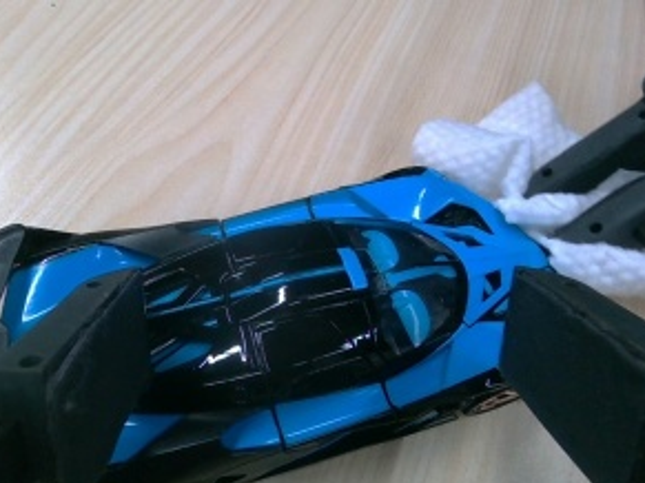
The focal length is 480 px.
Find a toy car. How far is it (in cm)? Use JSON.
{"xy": [326, 300], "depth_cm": 10.5}
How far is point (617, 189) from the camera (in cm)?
12.9
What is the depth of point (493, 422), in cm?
12.5
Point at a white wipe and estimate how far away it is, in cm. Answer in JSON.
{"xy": [488, 153], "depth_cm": 14.4}
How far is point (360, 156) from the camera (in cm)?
17.7
